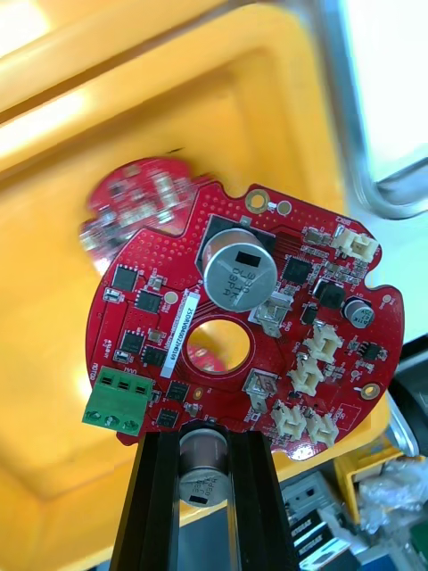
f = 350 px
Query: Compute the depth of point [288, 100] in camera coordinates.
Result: About 15.2 cm from the camera.
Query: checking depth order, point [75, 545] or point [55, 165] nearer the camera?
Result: point [55, 165]
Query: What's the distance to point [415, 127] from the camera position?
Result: I'd estimate 23.4 cm.
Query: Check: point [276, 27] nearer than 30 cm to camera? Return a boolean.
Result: true
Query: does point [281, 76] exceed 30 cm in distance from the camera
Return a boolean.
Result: false
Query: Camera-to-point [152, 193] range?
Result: Estimated at 21.0 cm.
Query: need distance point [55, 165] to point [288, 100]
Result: The distance is about 13.6 cm.
